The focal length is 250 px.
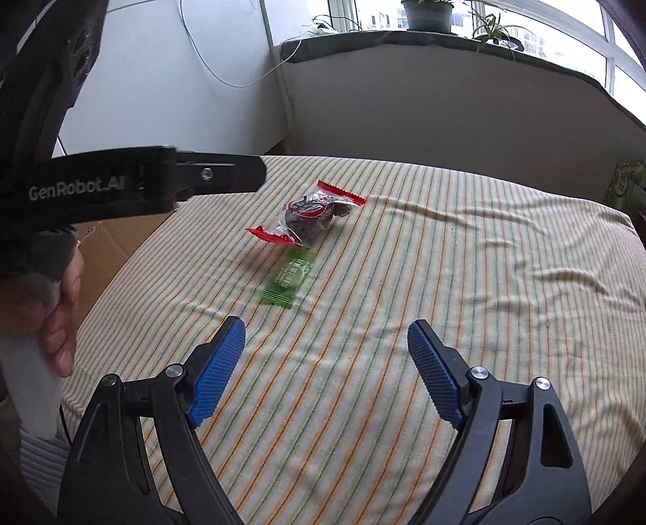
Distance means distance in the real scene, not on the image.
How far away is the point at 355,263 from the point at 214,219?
15.7 cm

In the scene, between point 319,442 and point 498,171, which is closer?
point 319,442

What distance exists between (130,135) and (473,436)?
0.522 meters

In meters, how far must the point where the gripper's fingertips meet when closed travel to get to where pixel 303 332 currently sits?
0.022

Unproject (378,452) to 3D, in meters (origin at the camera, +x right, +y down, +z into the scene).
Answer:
(0.026, 0.094, 0.089)

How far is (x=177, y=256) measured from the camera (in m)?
0.209

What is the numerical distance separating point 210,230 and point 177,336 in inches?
4.54

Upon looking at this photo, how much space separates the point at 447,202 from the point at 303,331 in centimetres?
16.9

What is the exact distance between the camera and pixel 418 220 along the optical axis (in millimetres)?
194

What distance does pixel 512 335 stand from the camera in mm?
116

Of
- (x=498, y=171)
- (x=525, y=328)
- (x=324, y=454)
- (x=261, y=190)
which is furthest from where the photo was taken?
(x=498, y=171)

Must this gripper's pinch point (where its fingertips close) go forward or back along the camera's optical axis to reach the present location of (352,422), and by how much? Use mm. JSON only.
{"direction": "back", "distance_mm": 27}

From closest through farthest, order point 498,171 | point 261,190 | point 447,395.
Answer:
point 447,395
point 261,190
point 498,171

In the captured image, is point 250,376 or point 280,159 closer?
point 250,376

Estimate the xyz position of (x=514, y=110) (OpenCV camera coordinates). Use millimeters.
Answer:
(463, -352, 394)

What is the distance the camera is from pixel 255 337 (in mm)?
144

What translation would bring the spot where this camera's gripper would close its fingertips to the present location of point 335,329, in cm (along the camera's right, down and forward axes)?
(0.5, 0.7, 1.3)

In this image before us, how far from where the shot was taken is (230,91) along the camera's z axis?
1.554 ft

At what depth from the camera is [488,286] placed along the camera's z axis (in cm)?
14.3

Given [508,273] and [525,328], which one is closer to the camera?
[525,328]

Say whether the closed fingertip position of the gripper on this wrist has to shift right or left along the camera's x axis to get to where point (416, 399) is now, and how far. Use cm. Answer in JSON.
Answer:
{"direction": "right", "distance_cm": 4.6}

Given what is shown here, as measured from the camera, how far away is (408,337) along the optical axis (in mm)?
110

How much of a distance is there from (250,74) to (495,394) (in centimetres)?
73.3

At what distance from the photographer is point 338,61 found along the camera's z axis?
1.648 feet

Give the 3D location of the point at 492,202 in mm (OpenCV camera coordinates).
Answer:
(163, -51, 197)

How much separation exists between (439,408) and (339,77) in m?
0.703

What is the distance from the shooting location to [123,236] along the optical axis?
0.206 metres
